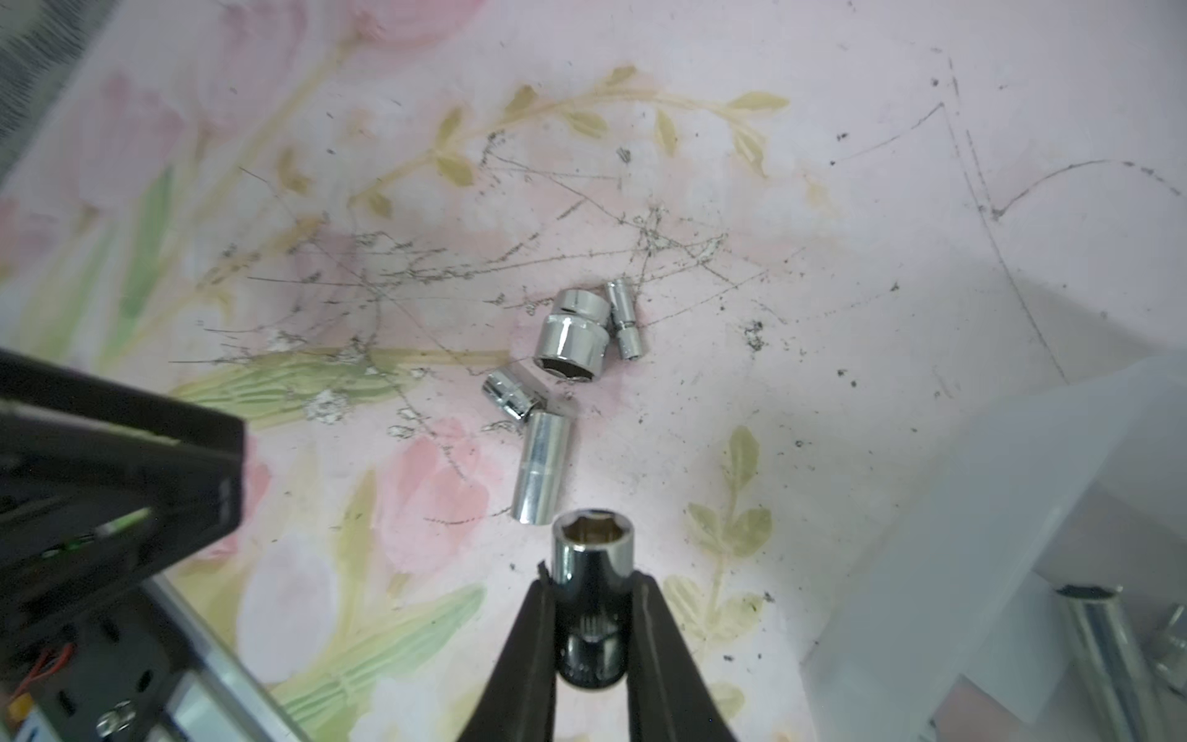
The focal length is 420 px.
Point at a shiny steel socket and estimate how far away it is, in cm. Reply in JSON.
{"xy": [591, 534], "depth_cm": 8.4}
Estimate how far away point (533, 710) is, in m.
0.060
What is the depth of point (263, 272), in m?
0.255
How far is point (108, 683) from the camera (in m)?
0.215
